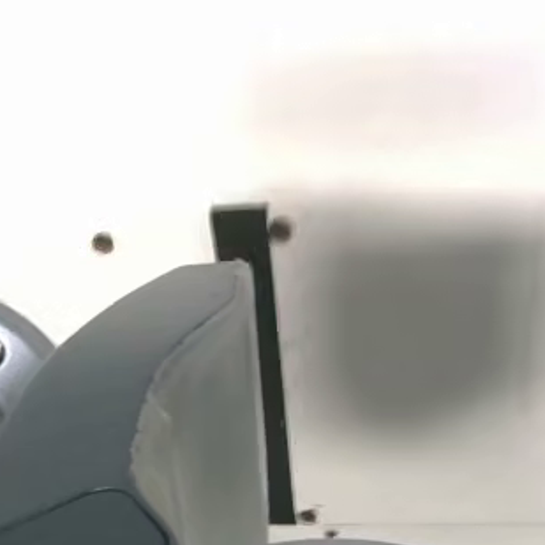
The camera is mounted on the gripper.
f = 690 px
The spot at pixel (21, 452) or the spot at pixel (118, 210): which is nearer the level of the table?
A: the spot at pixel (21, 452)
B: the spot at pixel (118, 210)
B
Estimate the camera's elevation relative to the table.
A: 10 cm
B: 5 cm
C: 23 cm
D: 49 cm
C
